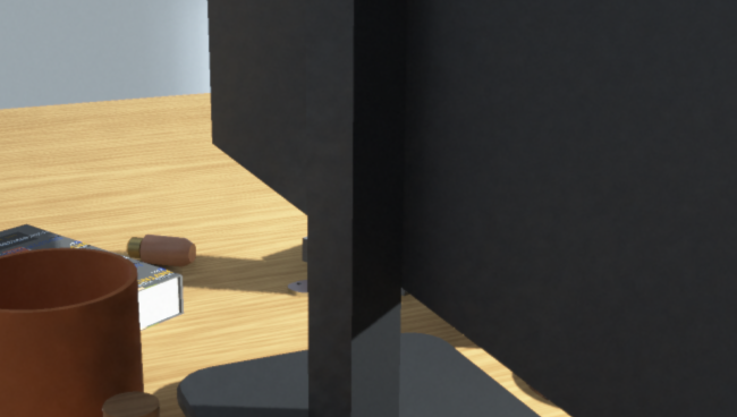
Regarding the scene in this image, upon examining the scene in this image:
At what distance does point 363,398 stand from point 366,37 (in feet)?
0.55

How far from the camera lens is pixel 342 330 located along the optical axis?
497mm

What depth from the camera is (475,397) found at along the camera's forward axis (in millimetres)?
582

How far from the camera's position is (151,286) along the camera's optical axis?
68.5 centimetres

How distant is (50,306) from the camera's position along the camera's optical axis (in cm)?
55.3

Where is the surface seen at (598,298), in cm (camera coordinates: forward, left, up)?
(35.5, -7.6, -3.0)

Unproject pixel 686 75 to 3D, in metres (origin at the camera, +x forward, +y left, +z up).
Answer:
(0.304, -0.090, 0.038)

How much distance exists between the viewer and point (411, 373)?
60.9 cm

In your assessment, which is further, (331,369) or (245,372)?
(245,372)

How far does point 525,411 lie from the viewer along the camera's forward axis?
567mm

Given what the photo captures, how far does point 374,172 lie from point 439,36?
0.07 meters

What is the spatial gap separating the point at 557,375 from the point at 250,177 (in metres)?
0.69

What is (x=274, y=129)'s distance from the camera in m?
0.63

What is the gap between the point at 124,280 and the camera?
534 millimetres

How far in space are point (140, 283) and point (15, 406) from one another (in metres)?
0.21

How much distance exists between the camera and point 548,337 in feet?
1.27

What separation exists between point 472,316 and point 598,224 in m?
0.10

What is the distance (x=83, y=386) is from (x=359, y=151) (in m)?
0.17

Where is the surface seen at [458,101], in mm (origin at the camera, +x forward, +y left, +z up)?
(426, -36, 43)
